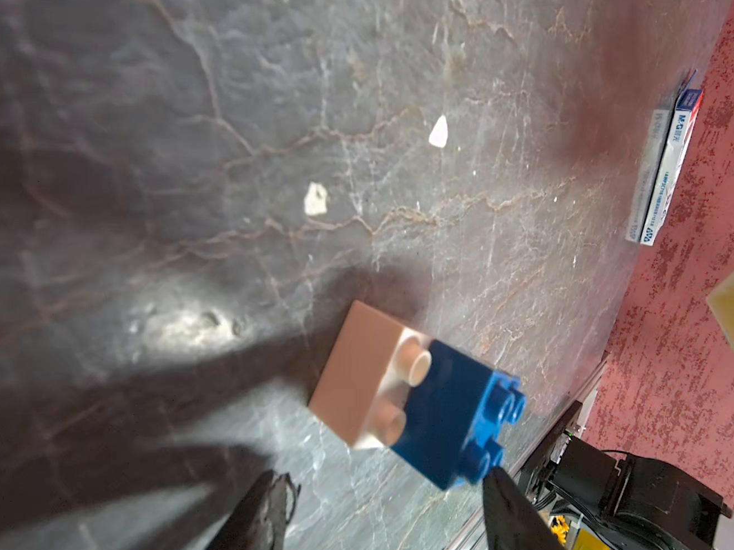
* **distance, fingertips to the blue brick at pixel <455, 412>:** 1in
